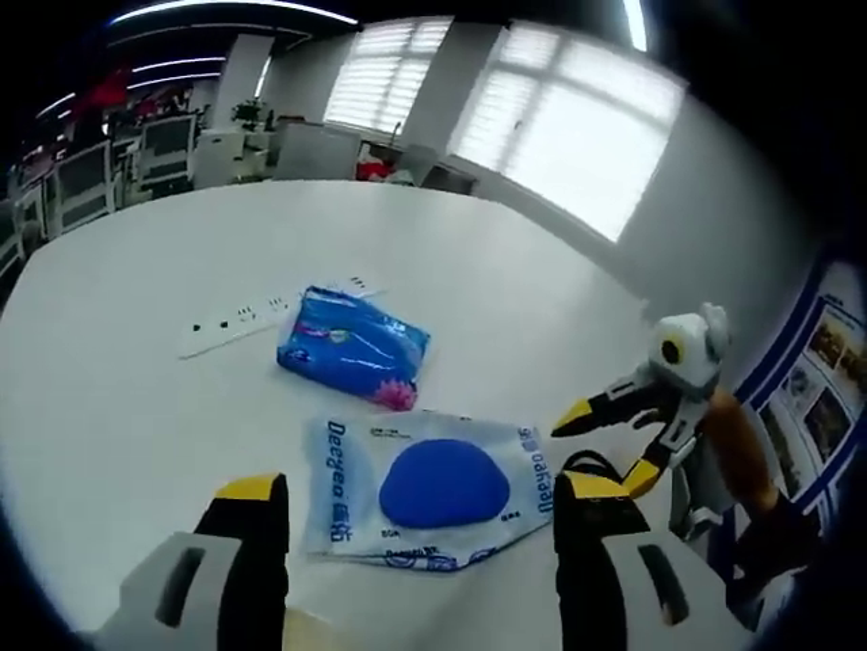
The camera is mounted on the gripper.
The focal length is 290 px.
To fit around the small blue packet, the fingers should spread 84 mm.
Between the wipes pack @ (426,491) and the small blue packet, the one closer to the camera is the wipes pack.
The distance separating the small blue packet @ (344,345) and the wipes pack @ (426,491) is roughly 143 mm.
